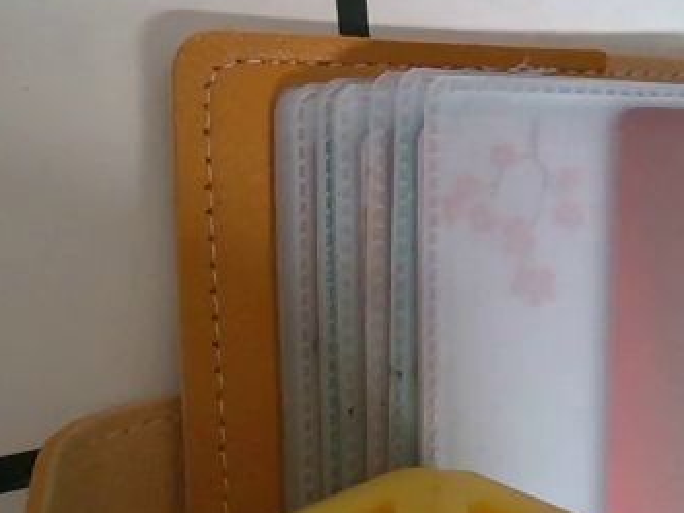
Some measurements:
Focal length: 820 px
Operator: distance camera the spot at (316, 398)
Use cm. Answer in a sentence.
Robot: The estimated depth of the spot at (316, 398) from the camera is 9.4cm.
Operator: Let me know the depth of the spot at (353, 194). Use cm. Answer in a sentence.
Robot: The spot at (353, 194) sits 9.1cm from the camera.
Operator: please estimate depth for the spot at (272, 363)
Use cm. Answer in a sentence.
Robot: From the viewpoint of this photo, the spot at (272, 363) is 9.4cm away.
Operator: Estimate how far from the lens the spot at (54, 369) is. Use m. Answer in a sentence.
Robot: The spot at (54, 369) lies at roughly 0.093m from the camera.
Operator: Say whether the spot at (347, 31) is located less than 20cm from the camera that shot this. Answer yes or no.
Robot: Yes
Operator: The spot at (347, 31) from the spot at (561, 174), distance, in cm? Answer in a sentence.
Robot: The spot at (561, 174) lies at a distance from the spot at (347, 31) of about 3.2cm.
